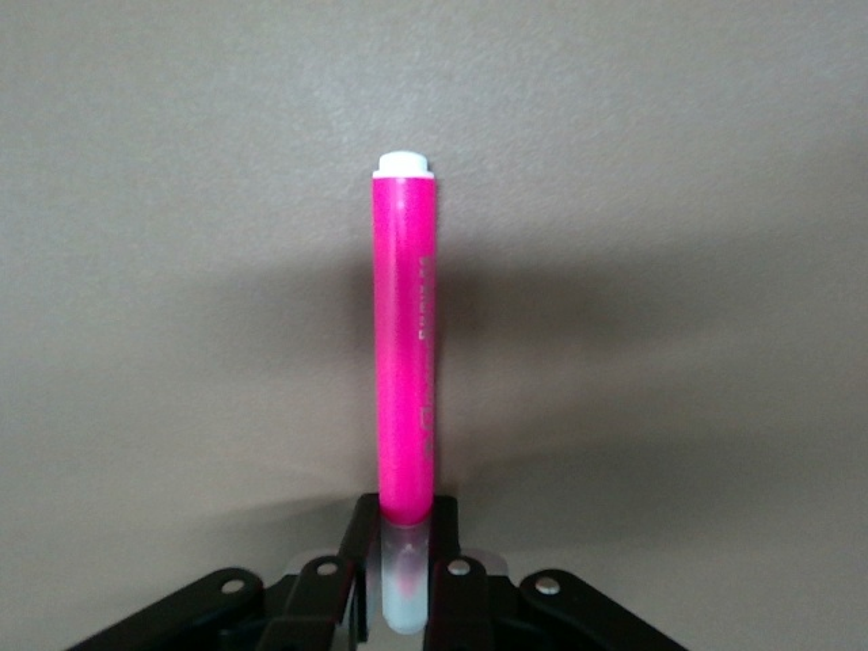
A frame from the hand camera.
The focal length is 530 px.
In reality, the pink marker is 14 mm wide.
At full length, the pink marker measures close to 95 mm.
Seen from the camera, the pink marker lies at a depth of 116 mm.
